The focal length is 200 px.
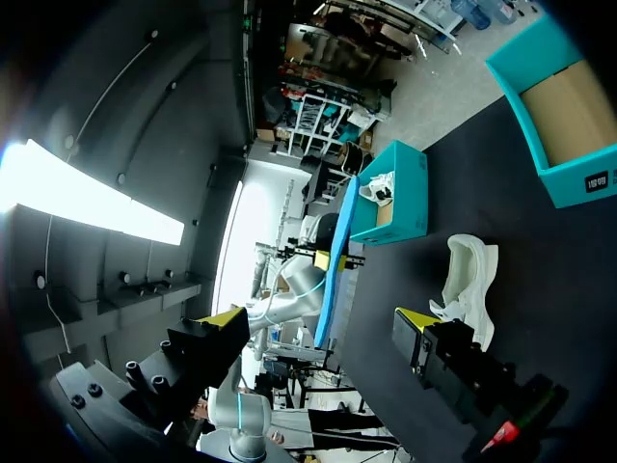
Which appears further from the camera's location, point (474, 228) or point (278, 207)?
point (278, 207)

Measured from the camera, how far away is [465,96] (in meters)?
1.14

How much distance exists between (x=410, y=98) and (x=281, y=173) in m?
3.64

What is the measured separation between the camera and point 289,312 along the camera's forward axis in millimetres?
568

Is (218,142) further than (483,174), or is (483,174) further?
(218,142)

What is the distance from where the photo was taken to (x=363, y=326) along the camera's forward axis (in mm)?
821

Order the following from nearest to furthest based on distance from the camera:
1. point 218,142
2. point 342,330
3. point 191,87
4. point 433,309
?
1. point 433,309
2. point 342,330
3. point 191,87
4. point 218,142

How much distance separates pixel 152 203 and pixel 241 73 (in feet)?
9.08

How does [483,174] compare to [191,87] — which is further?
[191,87]

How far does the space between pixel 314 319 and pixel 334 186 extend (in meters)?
3.41

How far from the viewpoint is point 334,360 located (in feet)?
6.21

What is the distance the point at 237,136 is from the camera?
13.898ft

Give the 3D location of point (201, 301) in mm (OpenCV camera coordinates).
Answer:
(-3045, 1610, 4284)

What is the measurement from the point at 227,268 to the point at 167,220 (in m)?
2.98

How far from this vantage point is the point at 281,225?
13.758 ft

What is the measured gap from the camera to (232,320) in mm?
87

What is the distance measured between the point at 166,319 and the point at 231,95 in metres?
4.83

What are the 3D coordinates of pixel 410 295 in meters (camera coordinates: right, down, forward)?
(0.281, 0.184, 0.582)

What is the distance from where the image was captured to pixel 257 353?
1.77 metres

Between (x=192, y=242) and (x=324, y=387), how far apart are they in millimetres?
4351

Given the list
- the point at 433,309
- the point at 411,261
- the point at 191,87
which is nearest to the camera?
the point at 433,309

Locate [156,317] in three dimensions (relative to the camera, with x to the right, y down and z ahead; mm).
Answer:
(-3332, 1619, 2835)

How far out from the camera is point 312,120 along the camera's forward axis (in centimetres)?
341.4
